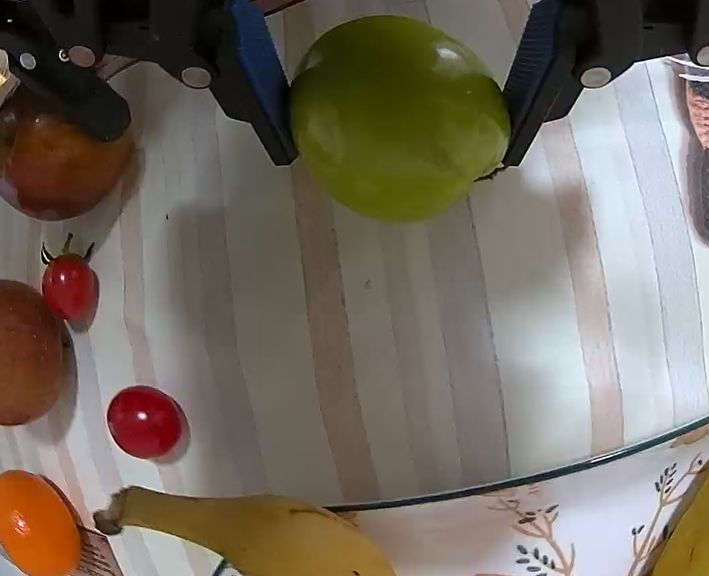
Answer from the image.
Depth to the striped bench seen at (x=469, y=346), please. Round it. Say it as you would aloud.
twelve centimetres
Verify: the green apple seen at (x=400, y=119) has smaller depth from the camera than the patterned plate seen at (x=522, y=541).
yes
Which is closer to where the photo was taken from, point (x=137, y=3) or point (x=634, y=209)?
point (x=137, y=3)
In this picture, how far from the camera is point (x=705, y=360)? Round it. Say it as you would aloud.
ten centimetres
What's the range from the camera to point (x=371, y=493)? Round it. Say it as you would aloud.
thirteen centimetres
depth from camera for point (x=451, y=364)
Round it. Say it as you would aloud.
twelve centimetres
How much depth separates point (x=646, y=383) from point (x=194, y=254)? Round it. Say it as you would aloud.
four centimetres
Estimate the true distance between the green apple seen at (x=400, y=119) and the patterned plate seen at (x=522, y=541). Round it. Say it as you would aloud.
thirteen centimetres
